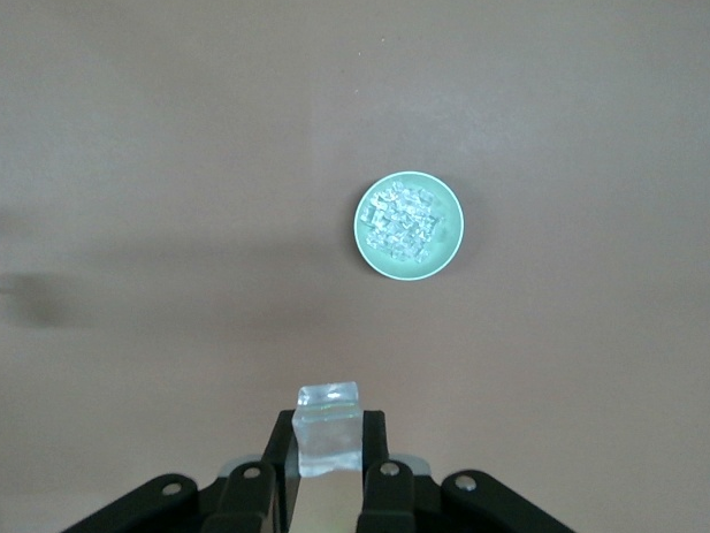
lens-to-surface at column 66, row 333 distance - 64.9 centimetres.
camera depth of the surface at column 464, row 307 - 62.0 centimetres.
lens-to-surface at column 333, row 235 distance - 60.7 centimetres.
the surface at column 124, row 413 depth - 67.2 centimetres.
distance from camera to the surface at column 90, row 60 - 57.3 centimetres.
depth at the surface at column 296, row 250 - 61.3 centimetres.
